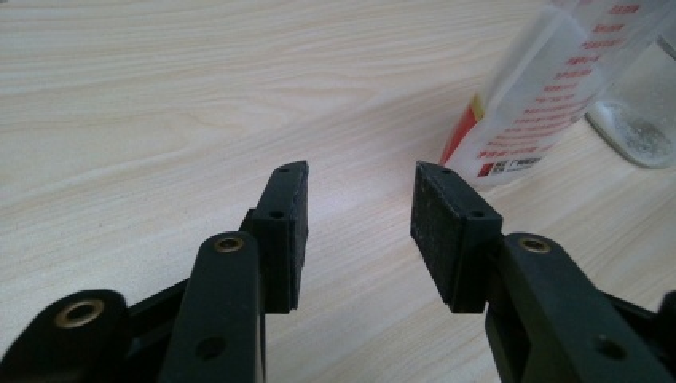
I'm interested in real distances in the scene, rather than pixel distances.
- From pixel [152, 64], how far is pixel [372, 141]?
- 14.0 cm
- Pixel [169, 307] and pixel [255, 142]: which is further from the camera?
- pixel [255, 142]
- What's the z-distance of pixel [163, 83] from the camera?
- 20.0 cm
- i need the depth for pixel [353, 200]
- 18.2 cm
- How far is pixel [169, 307] from pixel [423, 128]?
- 19.3 cm
